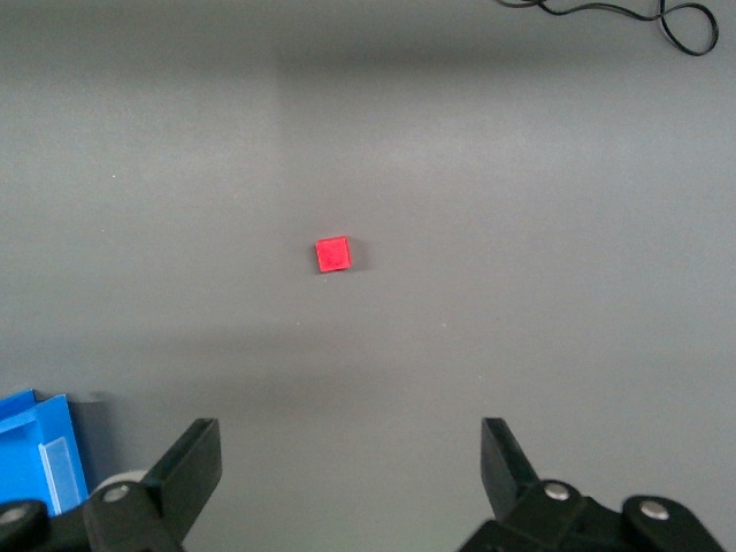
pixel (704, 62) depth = 0.554 m
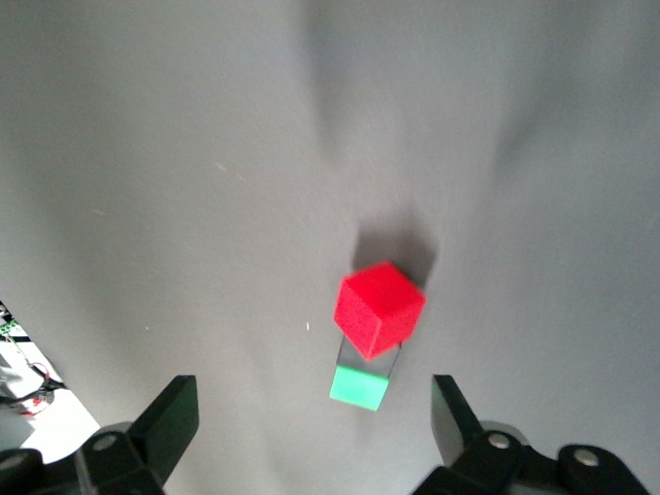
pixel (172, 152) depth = 0.238 m
